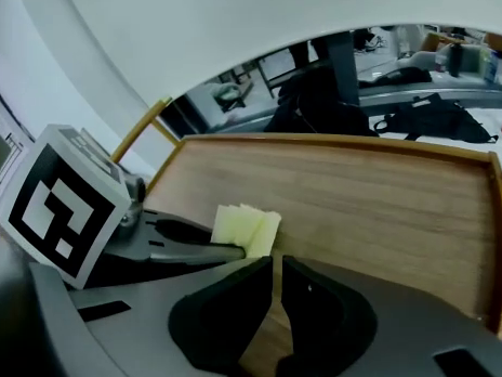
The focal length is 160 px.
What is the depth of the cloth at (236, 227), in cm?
16.8
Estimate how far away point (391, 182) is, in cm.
15.1
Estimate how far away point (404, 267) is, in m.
0.106
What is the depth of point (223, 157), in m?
0.307
